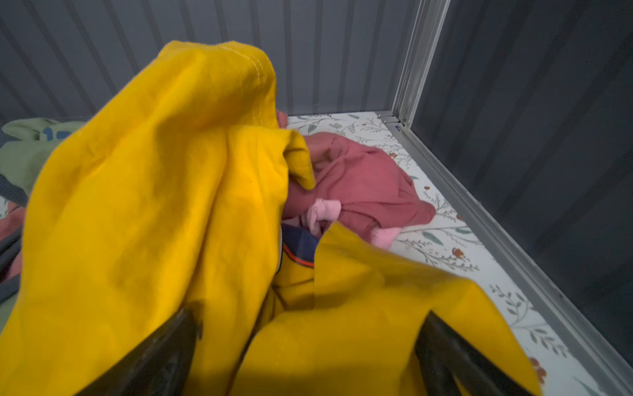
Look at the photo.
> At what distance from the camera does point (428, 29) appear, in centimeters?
Approx. 40.8 cm
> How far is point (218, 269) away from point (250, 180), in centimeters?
Approx. 5.1 cm
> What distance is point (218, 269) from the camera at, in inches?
Approx. 4.2 in
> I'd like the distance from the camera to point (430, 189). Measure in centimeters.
Approx. 30.4 cm
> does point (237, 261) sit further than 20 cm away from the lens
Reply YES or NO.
NO
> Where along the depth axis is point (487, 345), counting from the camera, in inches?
Approx. 3.7 in
